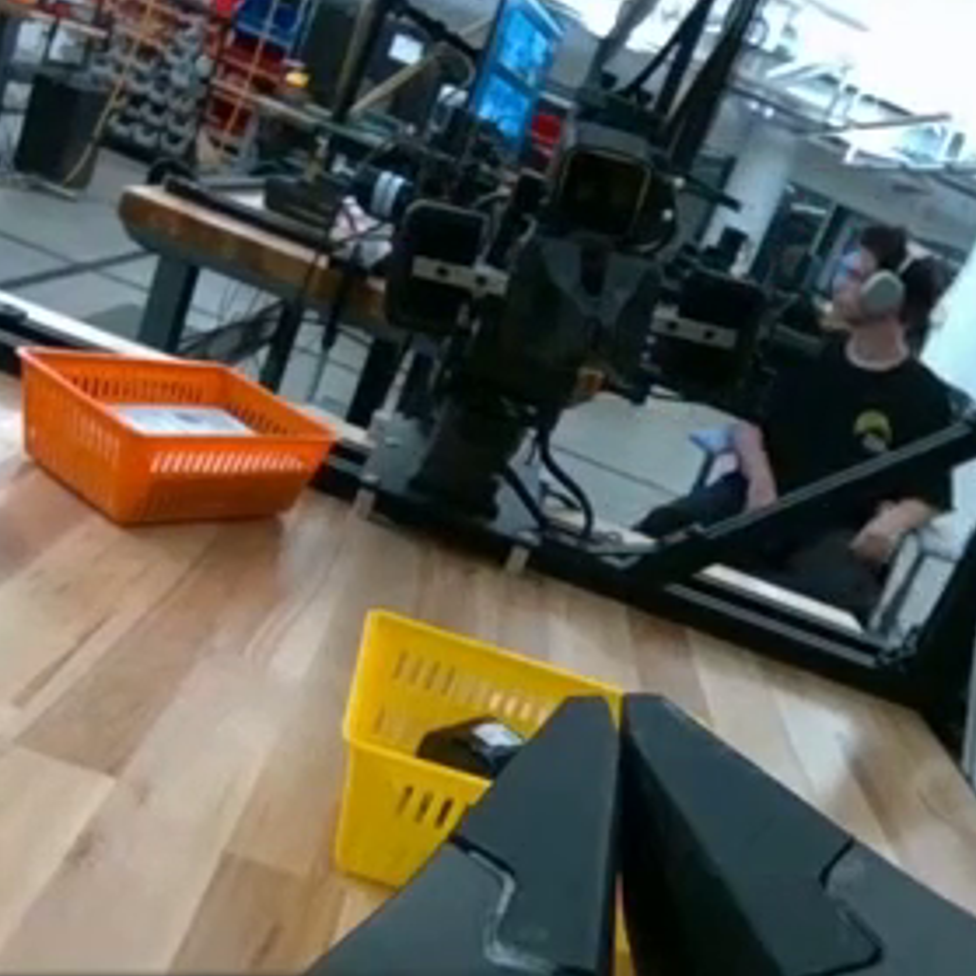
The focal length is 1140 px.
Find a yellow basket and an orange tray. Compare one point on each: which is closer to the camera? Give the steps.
Yellow basket: pixel (435, 676), depth ≈ 49.1 cm
Orange tray: pixel (148, 477), depth ≈ 59.0 cm
Compare the depths: 49.1 < 59.0
Closer: yellow basket
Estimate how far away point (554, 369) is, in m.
0.707
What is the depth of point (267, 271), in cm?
182.5
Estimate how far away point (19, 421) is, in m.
0.683
